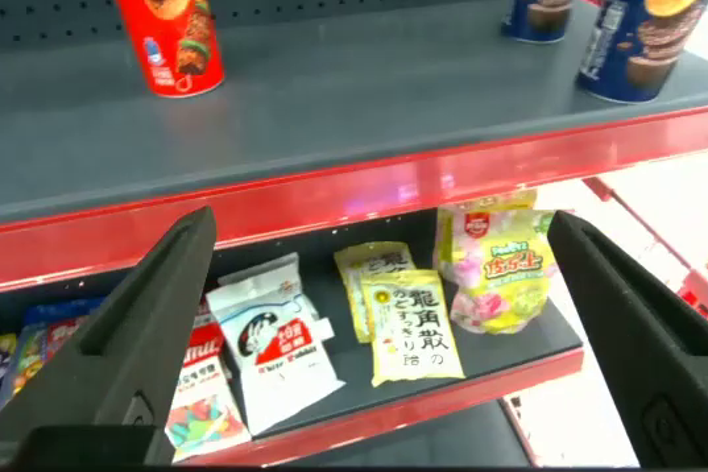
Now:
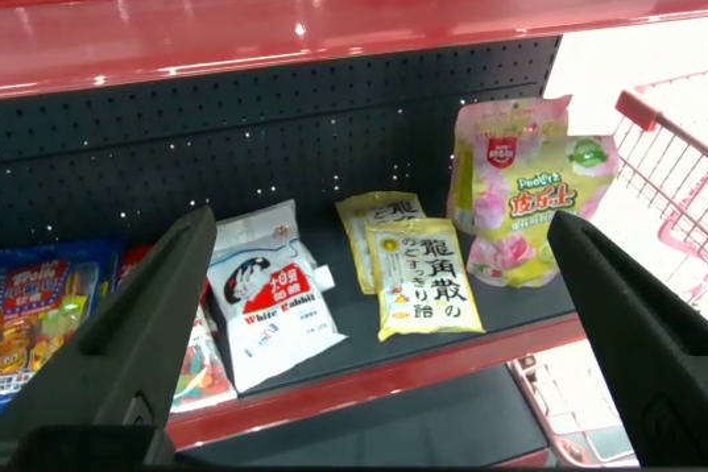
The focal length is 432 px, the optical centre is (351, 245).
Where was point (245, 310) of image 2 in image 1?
[257, 362]
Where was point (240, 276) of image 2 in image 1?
[251, 330]
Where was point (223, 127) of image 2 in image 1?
hidden
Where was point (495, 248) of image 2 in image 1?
[473, 303]
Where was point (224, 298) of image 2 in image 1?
[238, 351]
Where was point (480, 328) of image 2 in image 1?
[461, 374]
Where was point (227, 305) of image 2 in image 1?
[240, 357]
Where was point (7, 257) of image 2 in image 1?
[43, 313]
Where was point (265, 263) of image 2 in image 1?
[273, 317]
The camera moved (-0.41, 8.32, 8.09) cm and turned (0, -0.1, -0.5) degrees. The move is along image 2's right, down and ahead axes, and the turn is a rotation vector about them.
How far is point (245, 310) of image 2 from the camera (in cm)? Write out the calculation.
In image 1: (257, 362)
Lens distortion: small
Corrected for the turn = (257, 362) rotated by (0, 0.1, 0.5) degrees = (257, 361)
Disparity in y = 361 - 310 = 51 px
Pixels from centre = 361 - 245 = 116 px
Depth = (focal length * move down - pixels from centre * move ahead) / disparity = (432 * 8.32 - 116 * 8.09) / 51 = (3594.24 - 938.44) / 51 = 2655.8 / 51 = 52.1 cm
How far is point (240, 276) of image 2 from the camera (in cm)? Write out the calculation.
In image 1: (251, 330)
Lens distortion: small
Corrected for the turn = (251, 330) rotated by (0, 0.1, 0.5) degrees = (251, 329)
Disparity in y = 329 - 276 = 53 px
Pixels from centre = 329 - 245 = 84 px
Depth = (focal length * move down - pixels from centre * move ahead) / disparity = (432 * 8.32 - 84 * 8.09) / 53 = (3594.24 - 679.56) / 53 = 2914.68 / 53 = 55.0 cm
